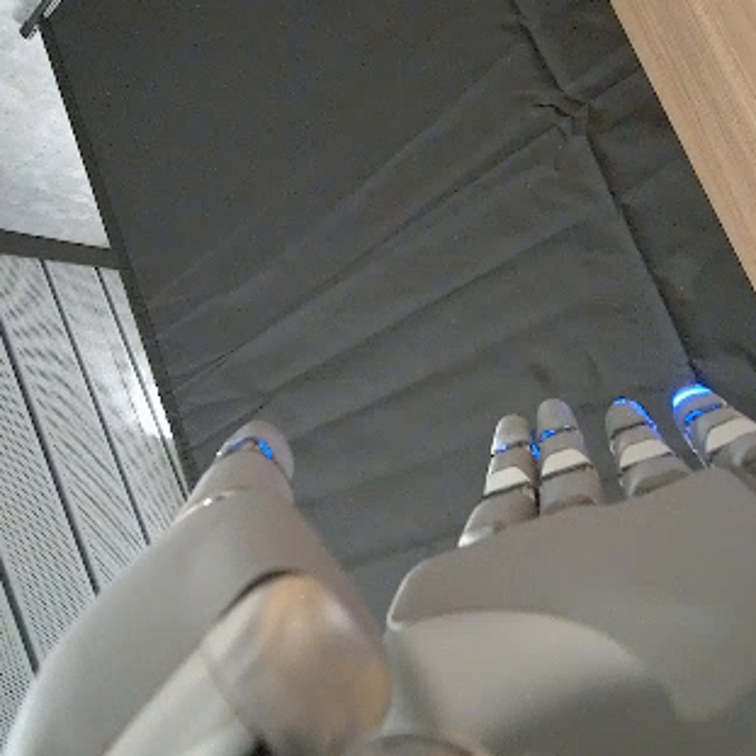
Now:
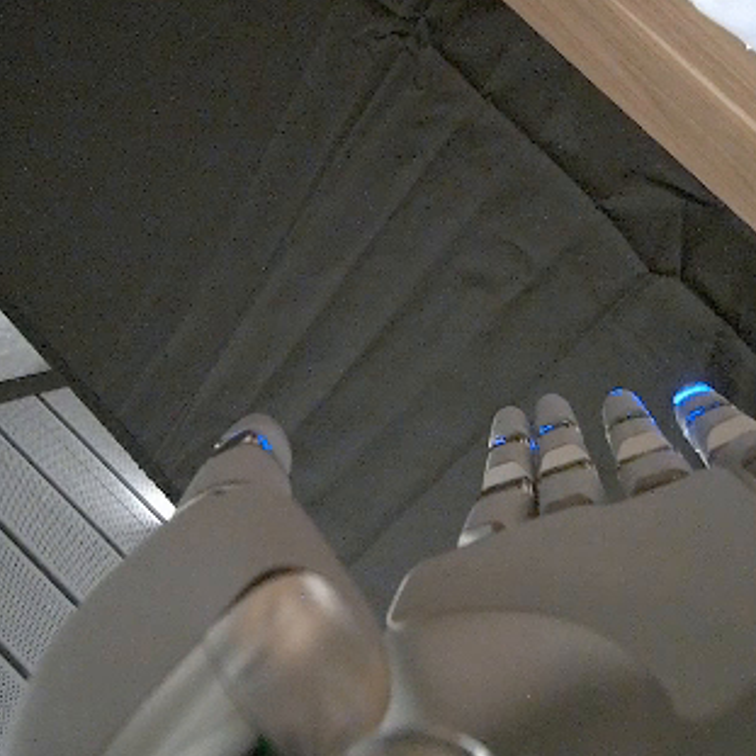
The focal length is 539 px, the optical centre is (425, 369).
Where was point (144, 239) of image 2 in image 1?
[244, 188]
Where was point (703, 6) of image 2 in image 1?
out of view
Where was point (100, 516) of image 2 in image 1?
[107, 404]
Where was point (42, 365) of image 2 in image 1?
[107, 244]
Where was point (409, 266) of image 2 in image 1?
[480, 330]
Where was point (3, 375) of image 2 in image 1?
[73, 237]
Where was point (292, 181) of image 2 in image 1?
[401, 199]
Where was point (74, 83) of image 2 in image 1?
[238, 19]
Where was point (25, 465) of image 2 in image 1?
[60, 328]
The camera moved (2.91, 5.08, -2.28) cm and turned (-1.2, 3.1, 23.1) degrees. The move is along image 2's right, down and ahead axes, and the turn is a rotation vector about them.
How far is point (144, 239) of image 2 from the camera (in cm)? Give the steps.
In image 1: (244, 188)
Lens distortion: small, but non-square pixels can throw off triangulation
Depth: about 85.0 cm
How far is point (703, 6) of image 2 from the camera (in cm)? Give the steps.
In image 1: out of view, so can't triangulate
Depth: about 19.6 cm
